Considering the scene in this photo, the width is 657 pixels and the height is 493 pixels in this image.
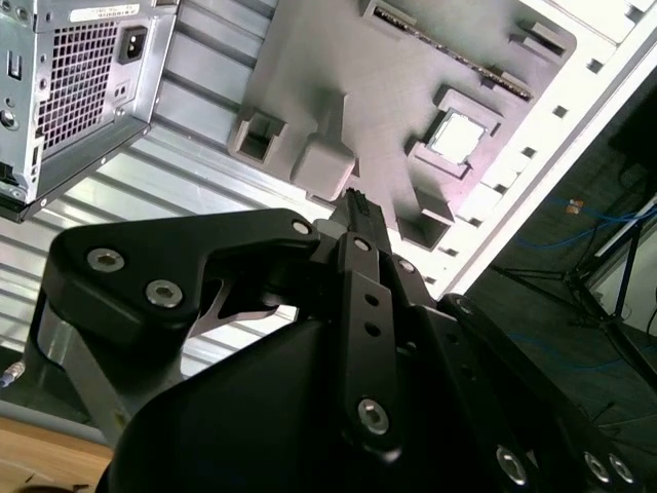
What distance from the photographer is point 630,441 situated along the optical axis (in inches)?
77.68

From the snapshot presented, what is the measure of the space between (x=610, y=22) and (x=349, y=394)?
0.371 meters

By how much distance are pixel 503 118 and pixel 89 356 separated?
0.338 m

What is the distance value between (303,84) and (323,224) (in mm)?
223

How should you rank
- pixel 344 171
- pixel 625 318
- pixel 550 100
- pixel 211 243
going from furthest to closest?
pixel 625 318
pixel 550 100
pixel 344 171
pixel 211 243

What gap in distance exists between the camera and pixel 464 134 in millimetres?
334

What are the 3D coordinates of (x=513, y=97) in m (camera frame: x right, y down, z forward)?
(0.142, -0.112, 0.308)

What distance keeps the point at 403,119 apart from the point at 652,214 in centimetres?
104.1

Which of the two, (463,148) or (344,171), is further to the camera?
(463,148)

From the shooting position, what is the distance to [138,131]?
33.3cm

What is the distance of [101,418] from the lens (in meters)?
0.073

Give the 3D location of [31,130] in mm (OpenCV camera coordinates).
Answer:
(-140, -53, 190)

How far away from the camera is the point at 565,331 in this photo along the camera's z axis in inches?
62.24

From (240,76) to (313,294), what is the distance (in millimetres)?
273

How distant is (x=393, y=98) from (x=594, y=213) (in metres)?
1.287

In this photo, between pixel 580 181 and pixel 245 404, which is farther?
pixel 580 181

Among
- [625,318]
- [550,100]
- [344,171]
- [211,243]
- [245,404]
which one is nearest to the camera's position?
[245,404]

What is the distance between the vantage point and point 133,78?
12.53 inches

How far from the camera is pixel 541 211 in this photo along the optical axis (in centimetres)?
133.0

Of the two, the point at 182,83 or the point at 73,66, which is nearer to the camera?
the point at 73,66

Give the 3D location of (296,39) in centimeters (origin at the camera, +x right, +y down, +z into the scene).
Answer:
(-2.4, -15.8, 31.4)

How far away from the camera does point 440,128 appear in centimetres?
33.3

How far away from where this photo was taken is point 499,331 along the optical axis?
0.395 feet
